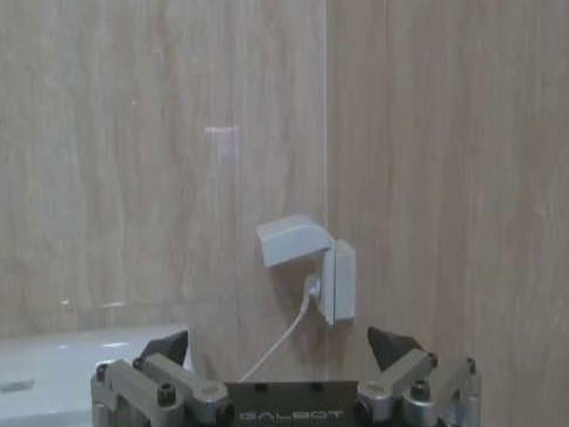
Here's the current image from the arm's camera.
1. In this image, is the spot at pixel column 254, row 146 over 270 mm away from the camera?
Yes.
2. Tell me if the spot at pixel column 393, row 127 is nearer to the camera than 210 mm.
No.
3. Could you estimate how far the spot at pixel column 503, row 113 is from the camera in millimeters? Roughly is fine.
About 332 mm.
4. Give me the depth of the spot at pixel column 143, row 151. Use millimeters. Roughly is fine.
About 647 mm.
